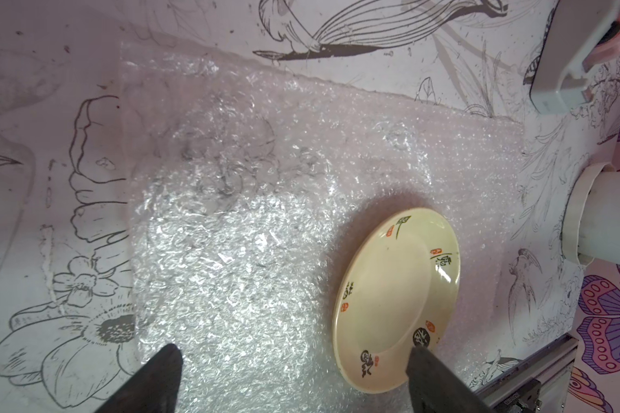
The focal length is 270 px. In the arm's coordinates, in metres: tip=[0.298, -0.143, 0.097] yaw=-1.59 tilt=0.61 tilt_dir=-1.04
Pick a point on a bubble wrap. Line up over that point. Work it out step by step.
Bubble wrap: pixel (249, 220)
Where the gripper would land: (228, 273)
Offset right in the picture: about 0.014 m
Offset up in the picture: about 0.029 m
Picture right, in the arm's axes = (cos(yaw), sin(yaw)) = (cos(-1.59), sin(-1.59)) = (-0.019, -1.000)
Picture up, in the arm's axes = (-sin(yaw), cos(yaw)) = (1.000, -0.019)
Move = offset right * picture right + offset up * picture up = 0.014 * (-0.019, -1.000) + 0.029 * (1.000, -0.019) = (0.029, -0.015) m
Goal = tip + move = (0.298, -0.143) + (0.029, -0.015) = (0.327, -0.158) m
Length of the move = sqrt(0.029^2 + (-0.015)^2) = 0.033 m
Lined up already (within 0.02 m)? 0.033 >= 0.02, so no
